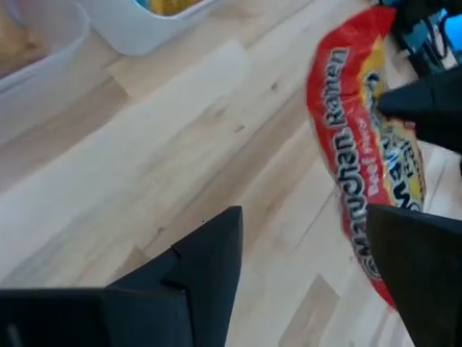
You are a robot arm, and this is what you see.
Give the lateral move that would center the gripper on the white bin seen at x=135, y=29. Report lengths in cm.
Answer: 12.0 to the left
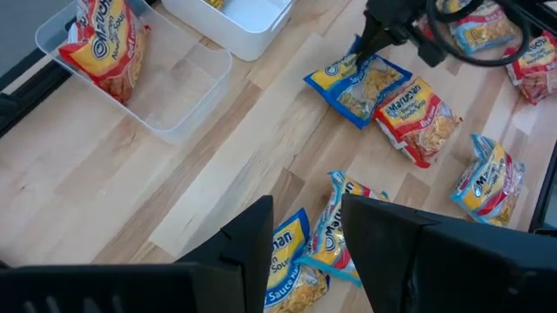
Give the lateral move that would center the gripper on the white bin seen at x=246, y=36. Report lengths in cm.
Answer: 5.9 to the left
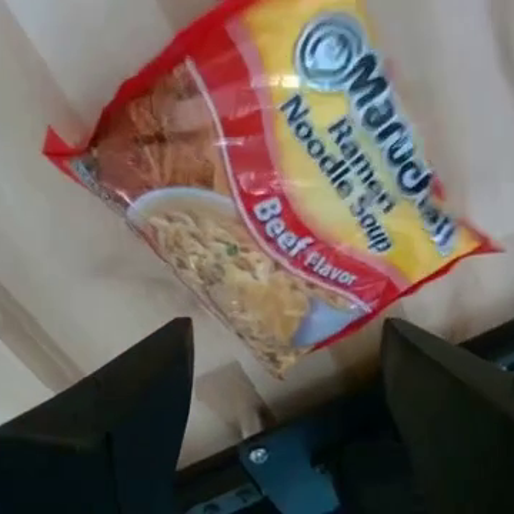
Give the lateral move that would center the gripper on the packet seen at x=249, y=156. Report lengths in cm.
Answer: 1.0 to the left
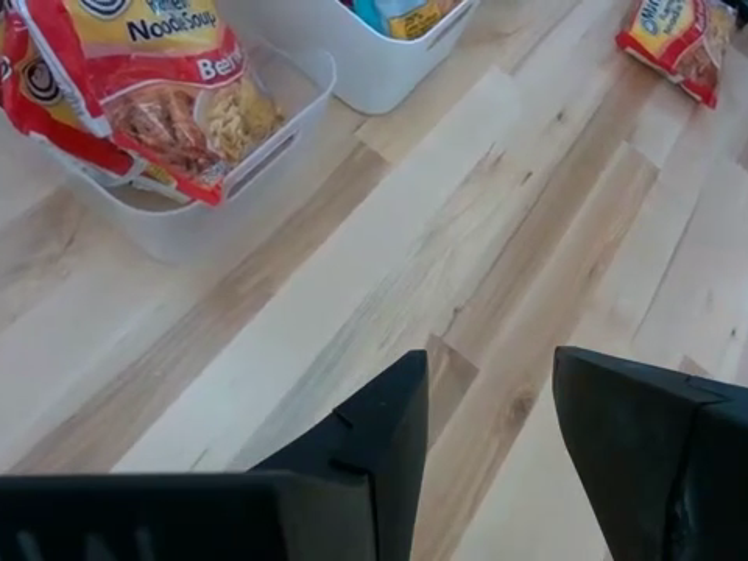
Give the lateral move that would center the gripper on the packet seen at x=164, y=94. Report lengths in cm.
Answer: 13.9 to the left
